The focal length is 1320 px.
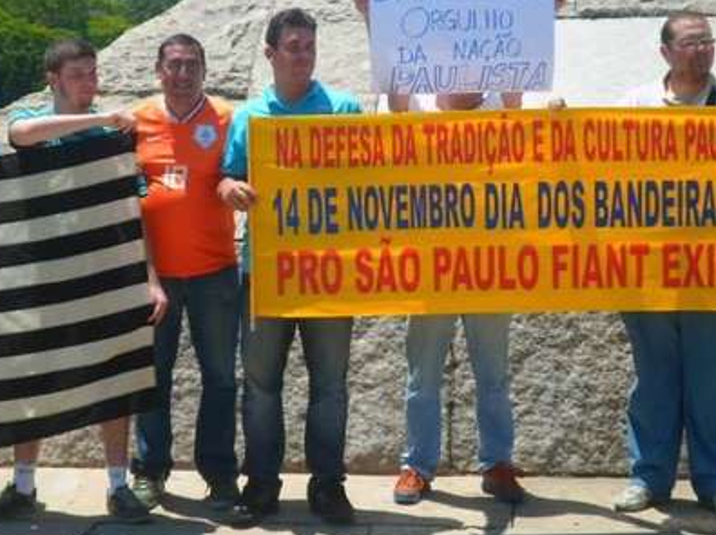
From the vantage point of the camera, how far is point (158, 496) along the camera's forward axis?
18.0 ft

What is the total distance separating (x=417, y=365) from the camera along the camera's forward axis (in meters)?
5.44

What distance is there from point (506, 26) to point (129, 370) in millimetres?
2052

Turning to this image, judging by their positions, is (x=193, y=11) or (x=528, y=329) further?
(x=193, y=11)

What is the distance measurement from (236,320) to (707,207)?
1.92 m

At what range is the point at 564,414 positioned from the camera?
5.81 m

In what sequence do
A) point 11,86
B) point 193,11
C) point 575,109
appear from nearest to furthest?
point 575,109 → point 193,11 → point 11,86

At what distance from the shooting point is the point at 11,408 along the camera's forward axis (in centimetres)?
529

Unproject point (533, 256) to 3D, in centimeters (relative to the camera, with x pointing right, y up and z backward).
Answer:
(70, 4, -523)

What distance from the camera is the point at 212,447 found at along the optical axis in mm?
5374

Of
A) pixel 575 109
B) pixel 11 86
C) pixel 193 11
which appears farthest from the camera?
pixel 11 86

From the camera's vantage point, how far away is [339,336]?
525 centimetres

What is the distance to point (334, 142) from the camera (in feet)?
17.0

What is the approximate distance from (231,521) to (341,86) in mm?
2487

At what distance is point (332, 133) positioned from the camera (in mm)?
5182

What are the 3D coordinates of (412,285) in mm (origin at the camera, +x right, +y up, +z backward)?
(215, -71, -5226)

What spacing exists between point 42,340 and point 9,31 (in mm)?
65237

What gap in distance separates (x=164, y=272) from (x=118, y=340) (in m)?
0.32

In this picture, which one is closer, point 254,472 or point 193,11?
point 254,472

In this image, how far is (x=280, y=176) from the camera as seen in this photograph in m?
5.19

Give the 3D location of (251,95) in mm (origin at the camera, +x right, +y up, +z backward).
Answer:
(-544, 875, -6706)

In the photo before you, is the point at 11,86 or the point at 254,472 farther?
the point at 11,86

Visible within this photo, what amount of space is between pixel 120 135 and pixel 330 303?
1.06 meters
